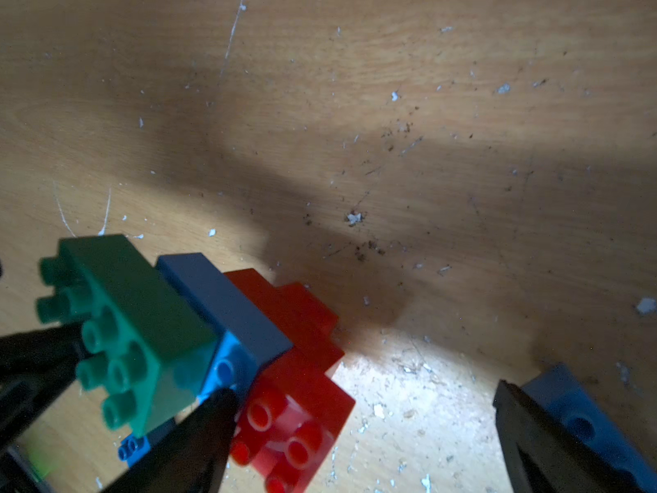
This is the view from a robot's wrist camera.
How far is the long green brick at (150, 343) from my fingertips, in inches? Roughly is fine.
3 in.
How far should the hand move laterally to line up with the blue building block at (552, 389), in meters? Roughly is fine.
0.06 m right.
